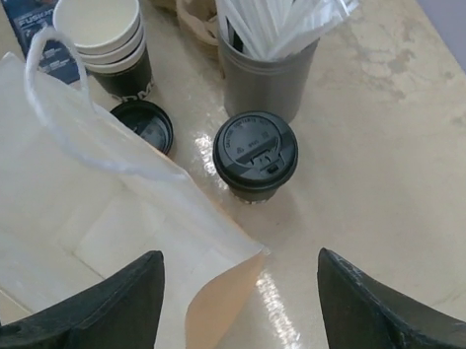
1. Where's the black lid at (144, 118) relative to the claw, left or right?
left
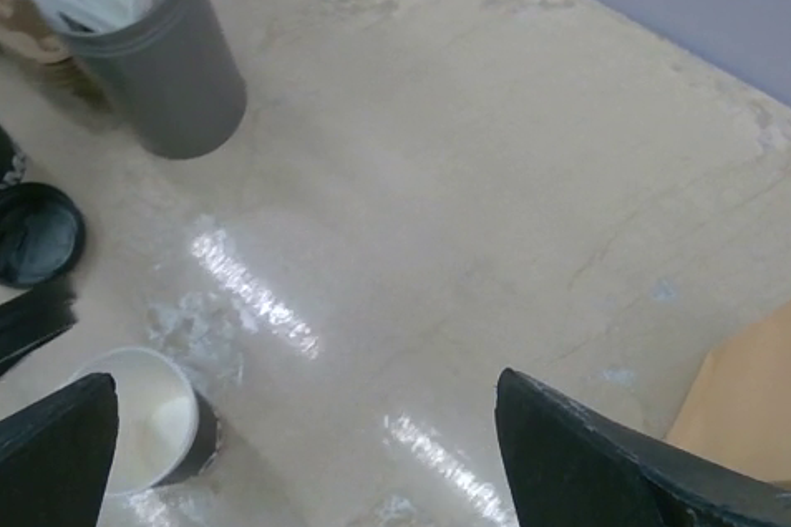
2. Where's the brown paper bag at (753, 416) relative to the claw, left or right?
right
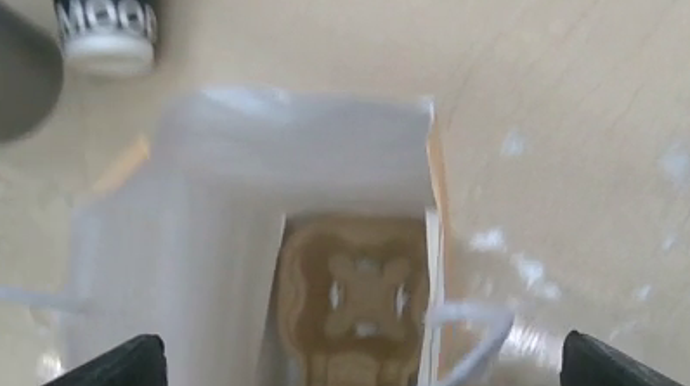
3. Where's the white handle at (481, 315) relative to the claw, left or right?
right
